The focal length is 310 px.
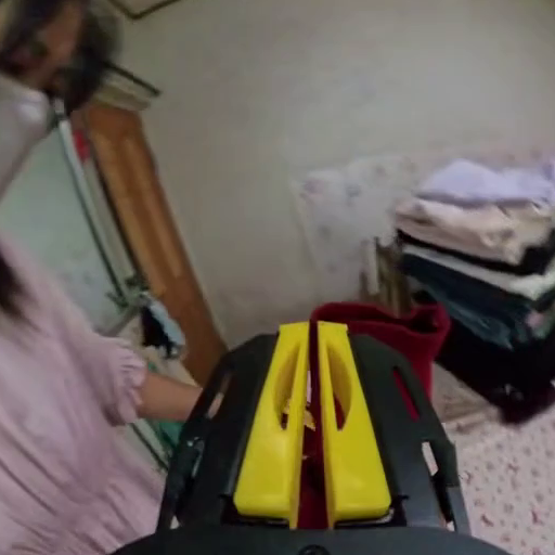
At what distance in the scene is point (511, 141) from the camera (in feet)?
5.235

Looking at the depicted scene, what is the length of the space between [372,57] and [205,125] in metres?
1.062

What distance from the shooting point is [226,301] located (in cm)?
213.8

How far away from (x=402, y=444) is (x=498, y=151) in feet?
7.561

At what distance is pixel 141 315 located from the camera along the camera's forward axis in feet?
3.539

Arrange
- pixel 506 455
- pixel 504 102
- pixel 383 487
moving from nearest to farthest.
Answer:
1. pixel 383 487
2. pixel 506 455
3. pixel 504 102

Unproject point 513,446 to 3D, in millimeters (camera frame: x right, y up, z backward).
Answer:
(429, -292, -391)

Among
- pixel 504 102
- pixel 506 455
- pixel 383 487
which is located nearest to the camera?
pixel 383 487

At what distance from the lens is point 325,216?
191.5 centimetres

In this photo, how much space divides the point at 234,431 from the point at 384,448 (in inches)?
1.50

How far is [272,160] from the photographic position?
5.912ft

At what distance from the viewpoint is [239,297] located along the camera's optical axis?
2127mm

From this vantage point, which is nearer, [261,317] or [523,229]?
[523,229]

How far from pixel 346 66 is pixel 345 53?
8.4cm

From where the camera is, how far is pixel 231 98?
1678 millimetres

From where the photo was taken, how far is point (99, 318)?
1.028 meters

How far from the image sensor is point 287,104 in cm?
167.6

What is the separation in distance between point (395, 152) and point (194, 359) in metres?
1.701

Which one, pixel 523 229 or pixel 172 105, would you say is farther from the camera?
pixel 172 105

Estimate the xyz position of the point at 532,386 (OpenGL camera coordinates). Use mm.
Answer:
(472, -185, -415)

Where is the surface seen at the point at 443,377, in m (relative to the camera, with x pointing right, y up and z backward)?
(0.389, -0.225, -0.619)

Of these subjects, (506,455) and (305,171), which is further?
(305,171)

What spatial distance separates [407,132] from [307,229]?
0.873m
